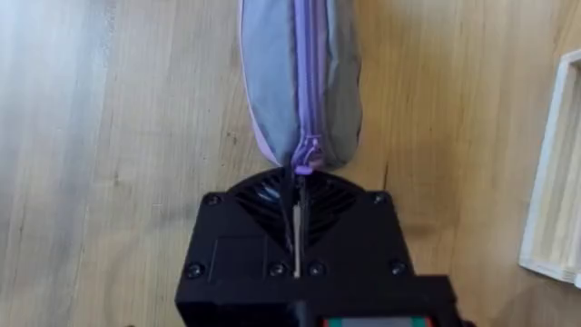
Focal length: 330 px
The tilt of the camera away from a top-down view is 4 deg.
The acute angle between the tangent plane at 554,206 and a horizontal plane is 9 deg.
